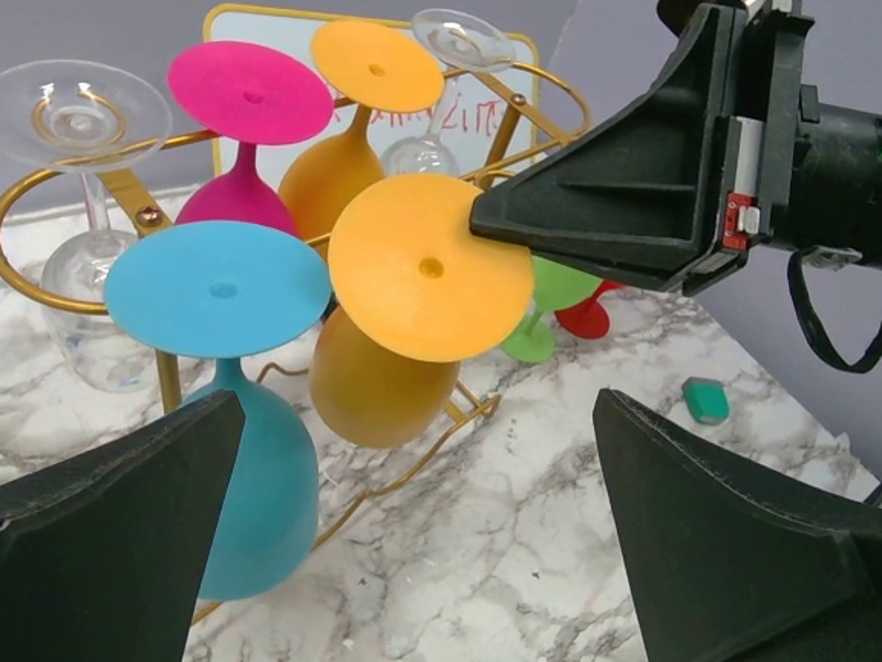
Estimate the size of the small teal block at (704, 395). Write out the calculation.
True size ≈ 5.4 cm
Edge pixels: (700, 378), (712, 423)
Size in pixels = √((712 - 700)² + (423 - 378)²) = 47 px
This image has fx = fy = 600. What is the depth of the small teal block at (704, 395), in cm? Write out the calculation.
Distance from the camera = focal length × true size / size in pixels = 600 × 5.4 / 47 = 68.9 cm
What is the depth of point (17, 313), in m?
0.559
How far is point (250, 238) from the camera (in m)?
0.233
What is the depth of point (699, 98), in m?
0.219
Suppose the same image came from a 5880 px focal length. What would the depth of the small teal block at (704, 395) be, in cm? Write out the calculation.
Distance from the camera = focal length × true size / size in pixels = 5880 × 5.4 / 47 = 675.6 cm
